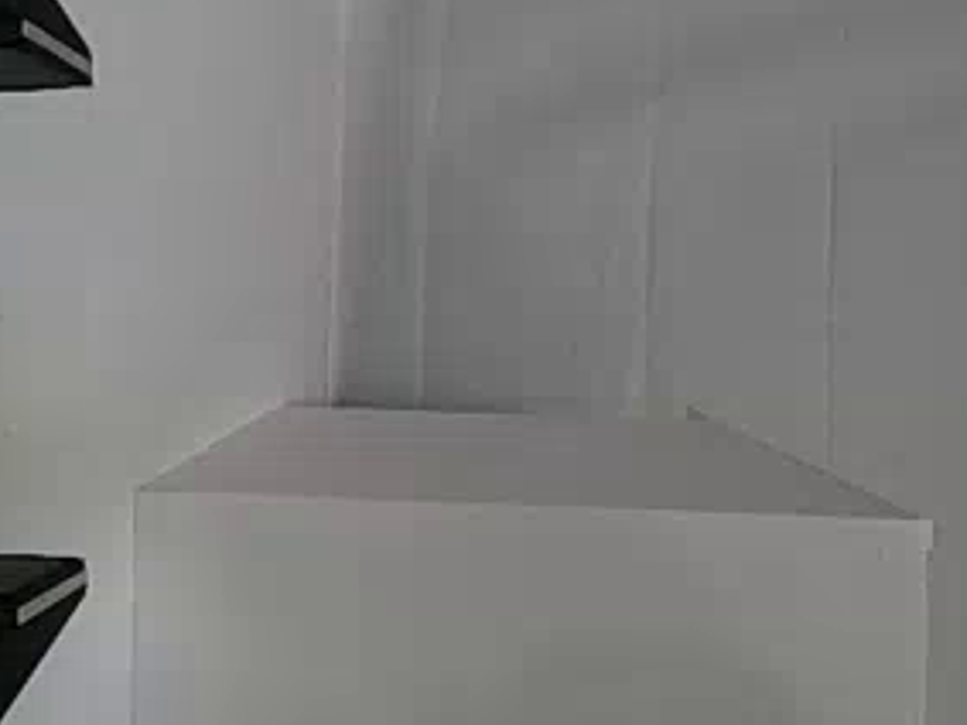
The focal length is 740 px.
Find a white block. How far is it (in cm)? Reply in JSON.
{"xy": [439, 569], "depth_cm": 37.7}
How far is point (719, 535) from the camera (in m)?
0.369
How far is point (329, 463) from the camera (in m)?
0.461
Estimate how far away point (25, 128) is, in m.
0.284
